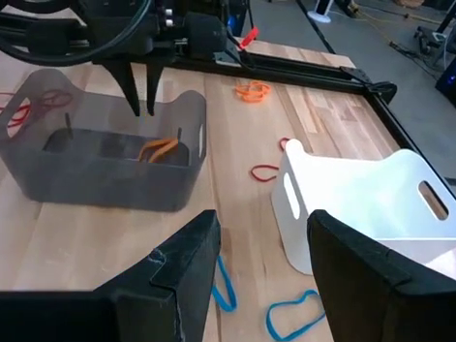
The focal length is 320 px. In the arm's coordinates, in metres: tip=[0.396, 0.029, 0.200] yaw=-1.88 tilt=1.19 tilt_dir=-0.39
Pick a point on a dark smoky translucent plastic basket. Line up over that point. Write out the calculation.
Dark smoky translucent plastic basket: pixel (69, 155)
Where the gripper would land: below the picture
Gap right in the picture ≈ -0.141 m
Gap up in the picture ≈ 0.145 m
Picture right, in the arm's axes = (cos(yaw), sin(yaw)) = (cos(-1.88), sin(-1.88)) = (-0.304, -0.953)
Picture up, in the arm's axes = (-sin(yaw), cos(yaw)) = (0.953, -0.304)
Move = gap right · picture right + gap up · picture up = -0.141 · (-0.304, -0.953) + 0.145 · (0.953, -0.304) = (0.181, 0.090) m
New position = tip + move = (0.396, 0.029) + (0.181, 0.090) = (0.577, 0.119) m
Length of the move = √(0.181² + 0.090²) = 0.202 m
Already lined up (within 0.02 m)? 0.202 ≥ 0.02, so no
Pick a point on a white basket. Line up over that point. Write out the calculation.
White basket: pixel (366, 190)
Where the gripper would land: below the picture
Gap right in the picture ≈ 0.211 m
Gap up in the picture ≈ 0.245 m
Picture right, in the arm's axes = (cos(yaw), sin(yaw)) = (cos(-1.88), sin(-1.88)) = (-0.304, -0.953)
Picture up, in the arm's axes = (-sin(yaw), cos(yaw)) = (0.953, -0.304)
Move = gap right · picture right + gap up · picture up = 0.211 · (-0.304, -0.953) + 0.245 · (0.953, -0.304) = (0.169, -0.276) m
New position = tip + move = (0.396, 0.029) + (0.169, -0.276) = (0.565, -0.247) m
Length of the move = √(0.169² + (-0.276)²) = 0.324 m
Already lined up (within 0.02 m)? 0.324 ≥ 0.02, so no
